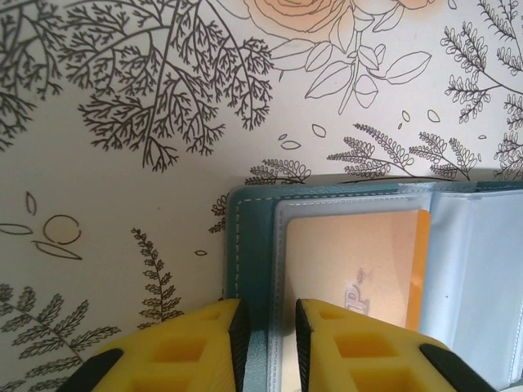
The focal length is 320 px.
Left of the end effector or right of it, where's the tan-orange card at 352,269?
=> Right.
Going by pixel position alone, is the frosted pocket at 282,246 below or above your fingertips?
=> Above.
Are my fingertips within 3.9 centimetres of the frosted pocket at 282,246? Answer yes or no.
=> Yes.
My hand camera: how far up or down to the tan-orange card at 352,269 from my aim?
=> Up: 0.6 centimetres.
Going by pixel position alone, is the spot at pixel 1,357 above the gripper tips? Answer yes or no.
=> No.
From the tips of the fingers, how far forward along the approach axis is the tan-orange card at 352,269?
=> ~1.3 centimetres.
